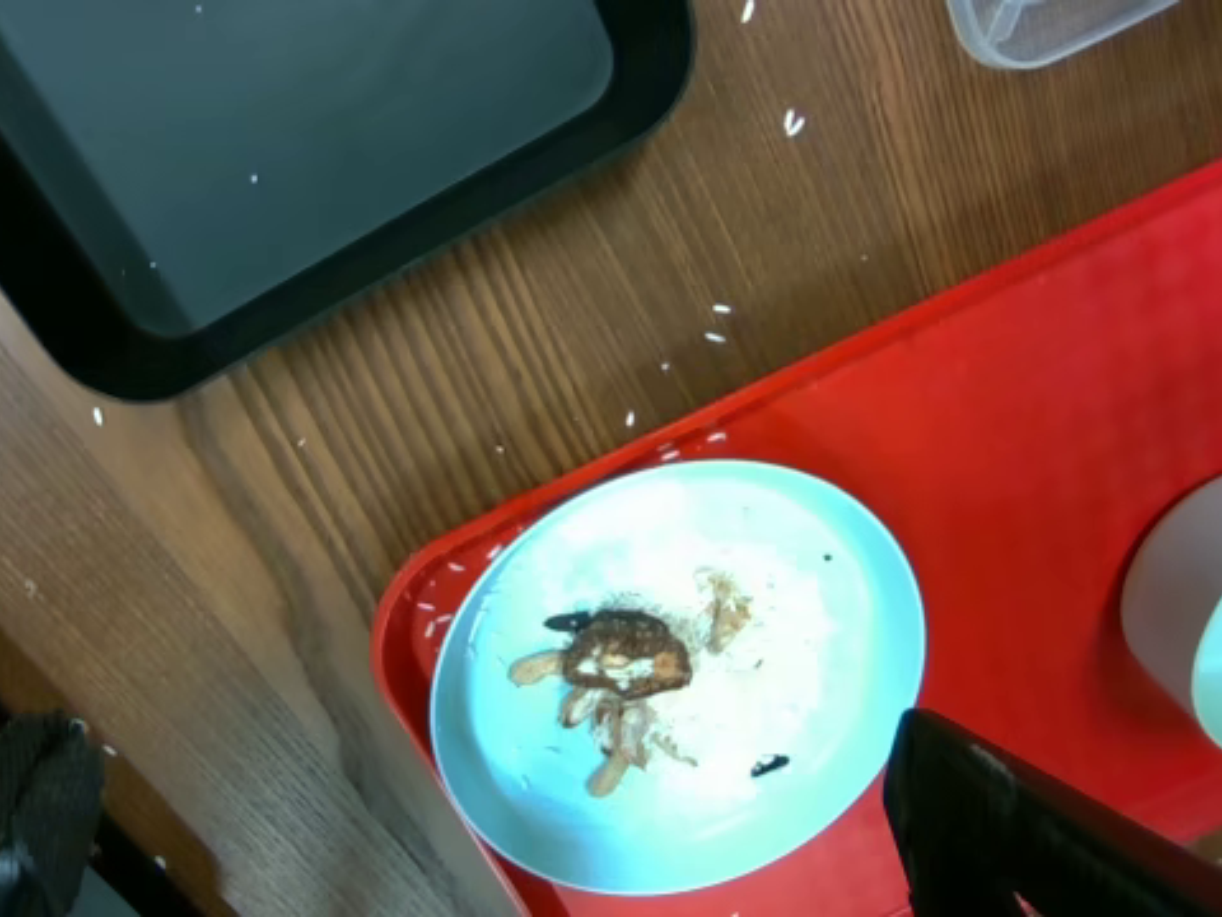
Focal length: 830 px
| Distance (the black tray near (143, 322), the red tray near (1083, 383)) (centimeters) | 32.8 |
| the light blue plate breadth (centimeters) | 18.3 |
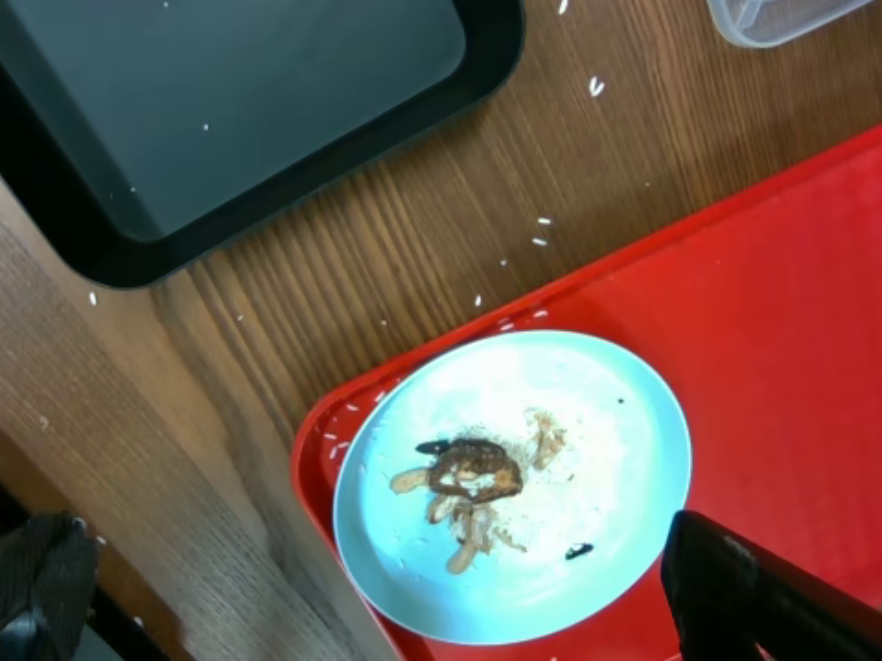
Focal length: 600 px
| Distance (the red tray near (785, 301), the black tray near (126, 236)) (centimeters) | 32.1 |
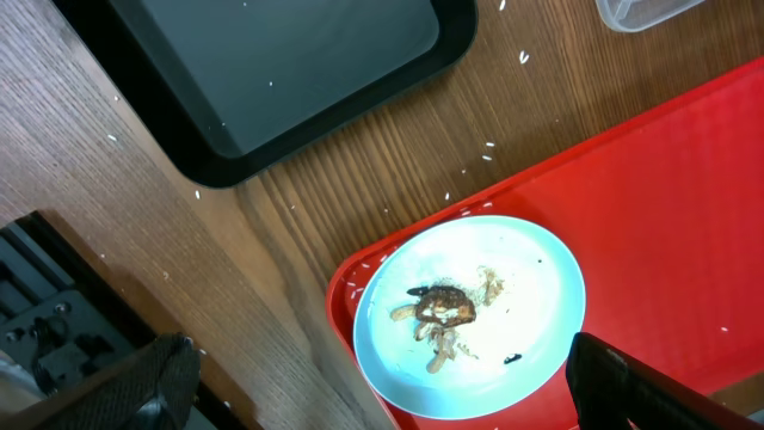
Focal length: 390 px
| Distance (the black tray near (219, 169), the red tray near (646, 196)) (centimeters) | 31.8 |
